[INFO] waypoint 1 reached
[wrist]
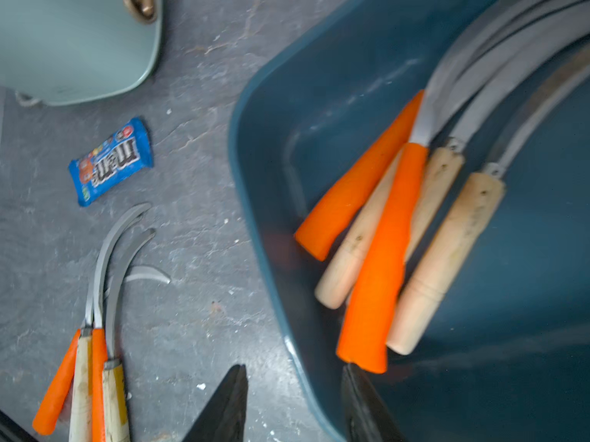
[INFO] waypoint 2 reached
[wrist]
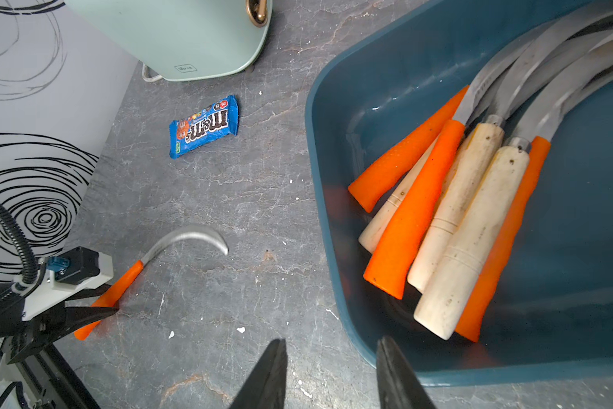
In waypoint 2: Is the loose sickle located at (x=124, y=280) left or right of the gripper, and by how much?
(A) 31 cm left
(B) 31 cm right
A
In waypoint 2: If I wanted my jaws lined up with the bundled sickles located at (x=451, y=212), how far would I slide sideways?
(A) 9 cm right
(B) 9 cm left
A
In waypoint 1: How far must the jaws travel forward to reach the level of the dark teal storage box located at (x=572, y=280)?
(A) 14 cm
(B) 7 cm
B
